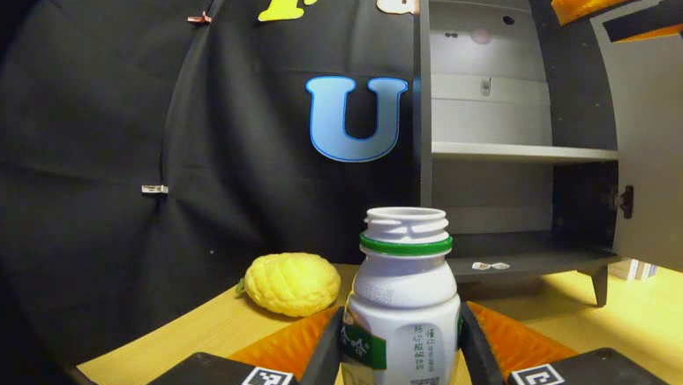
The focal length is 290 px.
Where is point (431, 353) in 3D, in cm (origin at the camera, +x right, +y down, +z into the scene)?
(3.2, 7.6, 9.4)

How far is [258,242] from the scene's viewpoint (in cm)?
88.4

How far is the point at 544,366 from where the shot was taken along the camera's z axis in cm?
5.8

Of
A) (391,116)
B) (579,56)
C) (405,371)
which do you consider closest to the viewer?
(405,371)

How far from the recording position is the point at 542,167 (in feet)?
1.824

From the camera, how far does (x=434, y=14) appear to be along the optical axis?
23.91 inches

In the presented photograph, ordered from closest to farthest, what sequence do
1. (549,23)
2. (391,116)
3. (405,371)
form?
(405,371), (549,23), (391,116)

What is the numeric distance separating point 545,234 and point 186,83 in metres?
1.239

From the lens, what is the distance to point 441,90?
615 mm

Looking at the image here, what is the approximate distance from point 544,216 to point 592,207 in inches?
7.40

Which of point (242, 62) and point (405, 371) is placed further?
point (242, 62)

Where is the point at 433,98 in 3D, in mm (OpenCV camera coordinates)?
(218, -260, 622)

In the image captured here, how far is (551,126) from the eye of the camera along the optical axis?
55.6 centimetres

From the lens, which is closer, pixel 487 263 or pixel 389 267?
pixel 389 267

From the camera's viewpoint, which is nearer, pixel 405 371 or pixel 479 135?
pixel 405 371

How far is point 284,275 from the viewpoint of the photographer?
0.499 m

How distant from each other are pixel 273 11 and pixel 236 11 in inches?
6.79

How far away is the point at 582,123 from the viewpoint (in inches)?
16.35

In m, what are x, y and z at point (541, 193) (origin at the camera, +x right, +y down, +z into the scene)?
(0.482, 0.012, 0.564)

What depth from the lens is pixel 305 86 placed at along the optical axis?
2.740 feet

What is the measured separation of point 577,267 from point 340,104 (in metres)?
0.777

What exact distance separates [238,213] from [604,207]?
3.189 feet

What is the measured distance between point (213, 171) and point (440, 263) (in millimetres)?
914
